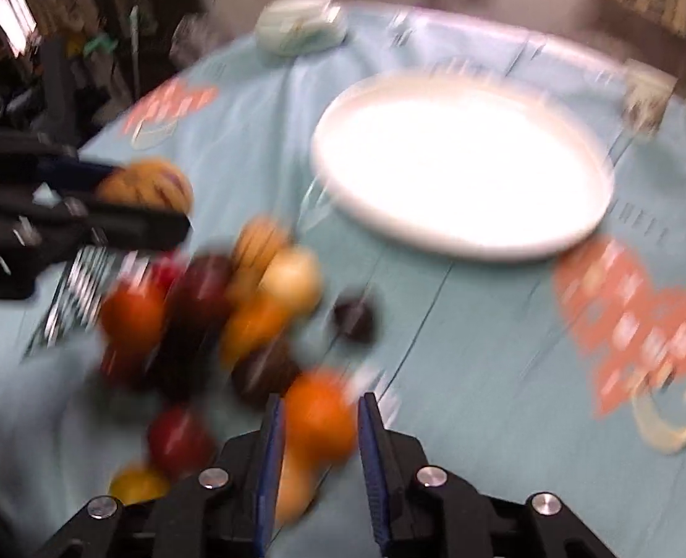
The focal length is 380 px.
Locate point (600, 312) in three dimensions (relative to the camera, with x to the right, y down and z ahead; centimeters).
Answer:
(17.7, 1.9, 21.6)

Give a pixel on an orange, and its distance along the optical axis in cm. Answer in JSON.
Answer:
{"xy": [320, 422], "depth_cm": 16.5}

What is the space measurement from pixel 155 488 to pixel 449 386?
17.1cm

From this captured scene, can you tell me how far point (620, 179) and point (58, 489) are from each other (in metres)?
0.537

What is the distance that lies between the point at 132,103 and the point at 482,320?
198.8cm

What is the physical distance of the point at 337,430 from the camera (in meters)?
0.164

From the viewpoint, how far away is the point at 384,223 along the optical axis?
0.790 feet

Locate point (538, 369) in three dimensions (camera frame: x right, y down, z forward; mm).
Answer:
(118, 52, 202)

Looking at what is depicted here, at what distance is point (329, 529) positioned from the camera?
163 mm

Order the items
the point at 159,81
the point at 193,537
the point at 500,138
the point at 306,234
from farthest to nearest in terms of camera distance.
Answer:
the point at 159,81 → the point at 500,138 → the point at 306,234 → the point at 193,537

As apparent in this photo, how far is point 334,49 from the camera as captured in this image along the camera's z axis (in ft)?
1.647

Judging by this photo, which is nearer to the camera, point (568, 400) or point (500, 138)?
point (568, 400)

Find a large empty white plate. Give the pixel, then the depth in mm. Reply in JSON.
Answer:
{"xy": [462, 165], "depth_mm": 307}

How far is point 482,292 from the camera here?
0.769 ft

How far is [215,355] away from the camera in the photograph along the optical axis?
22.8 centimetres

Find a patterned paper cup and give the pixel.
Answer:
(644,94)

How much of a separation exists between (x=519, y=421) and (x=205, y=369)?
0.191m

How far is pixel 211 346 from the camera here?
232 millimetres

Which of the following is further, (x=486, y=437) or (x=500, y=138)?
(x=500, y=138)

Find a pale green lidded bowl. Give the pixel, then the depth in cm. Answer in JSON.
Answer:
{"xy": [298, 23], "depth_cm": 44.3}

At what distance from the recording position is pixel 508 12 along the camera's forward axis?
82.3cm
